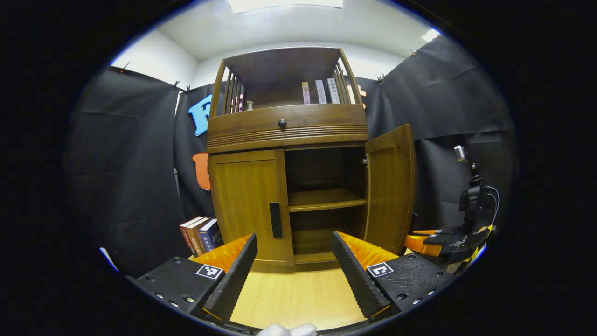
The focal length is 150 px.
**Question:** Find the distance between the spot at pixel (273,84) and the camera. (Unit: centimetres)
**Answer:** About 76.4 centimetres

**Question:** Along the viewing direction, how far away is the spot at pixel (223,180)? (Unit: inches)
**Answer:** About 17.7 inches

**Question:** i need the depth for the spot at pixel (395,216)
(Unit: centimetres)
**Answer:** About 27.2 centimetres

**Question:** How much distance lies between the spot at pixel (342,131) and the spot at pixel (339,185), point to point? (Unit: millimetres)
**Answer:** About 423 millimetres

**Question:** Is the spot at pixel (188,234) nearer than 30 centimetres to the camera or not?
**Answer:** No

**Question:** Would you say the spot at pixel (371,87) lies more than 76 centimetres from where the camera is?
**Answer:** Yes

